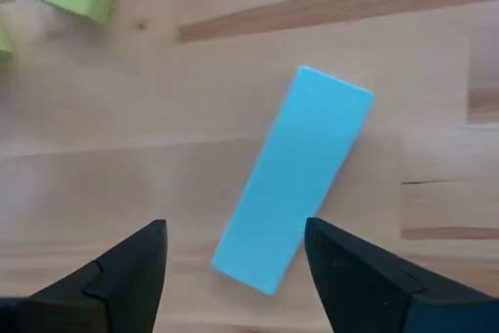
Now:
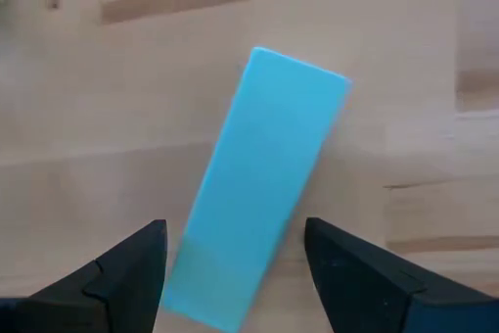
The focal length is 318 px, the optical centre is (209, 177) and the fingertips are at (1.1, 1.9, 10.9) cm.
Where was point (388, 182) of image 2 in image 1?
[406, 179]
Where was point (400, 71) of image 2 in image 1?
[419, 87]
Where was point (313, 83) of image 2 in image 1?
[346, 95]
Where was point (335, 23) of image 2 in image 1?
[366, 47]
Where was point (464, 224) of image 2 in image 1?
[470, 217]
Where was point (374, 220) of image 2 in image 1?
[392, 210]
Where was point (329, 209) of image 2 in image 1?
[355, 198]
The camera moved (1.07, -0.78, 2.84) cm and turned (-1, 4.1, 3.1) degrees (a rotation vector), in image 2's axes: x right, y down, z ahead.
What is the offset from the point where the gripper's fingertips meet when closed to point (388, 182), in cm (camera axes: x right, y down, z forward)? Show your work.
Match in image 1: (406, 179)
Lens distortion: small
Corrected for the turn = (406, 179) rotated by (1, -4.1, -3.1) degrees = (376, 164)
Shift in y = 164 - 182 = -18 px
Pixels from centre = 164 - 177 = -13 px
Depth = (focal length · move down - pixels from centre · move ahead) / shift = (318 · (-0.78) - (-13) · 2.84) / (-18) = (-248.04 - (-36.92)) / (-18) = -211.12 / (-18) = 11.7 cm
Right of the camera = (x - centre x) · depth / focal length = (388 - 209) · 11.7 / 318 = 6.6 cm
Down from the camera = (y - centre y) · depth / focal length = (182 - 177) · 11.7 / 318 = 0.2 cm
From the fingertips = (right, down, depth) - fingertips = (6.6, 0.2, 11.7) - (1.1, 1.9, 10.9) = (5.5, -1.7, 0.8) cm
Between the fingers? no
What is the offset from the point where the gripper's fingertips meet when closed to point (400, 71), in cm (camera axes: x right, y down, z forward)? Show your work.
Match in image 1: (419, 87)
Lens distortion: small
Corrected for the turn = (419, 87) rotated by (1, -4.1, -3.1) degrees = (384, 75)
Shift in x = 384 - 400 = -16 px
Pixels from centre = 384 - 209 = 175 px
Depth = (focal length · move right - pixels from centre · move ahead) / shift = (318 · 1.07 - 175 · 2.84) / (-16) = (340.26 - 497) / (-16) = -156.74 / (-16) = 9.8 cm
Right of the camera = (x - centre x) · depth / focal length = (400 - 209) · 9.8 / 318 = 5.9 cm
Down from the camera = (y - centre y) · depth / focal length = (71 - 177) · 9.8 / 318 = -3.3 cm
From the fingertips = (right, down, depth) - fingertips = (5.9, -3.3, 9.8) - (1.1, 1.9, 10.9) = (4.8, -5.2, -1.1) cm
Between the fingers? no
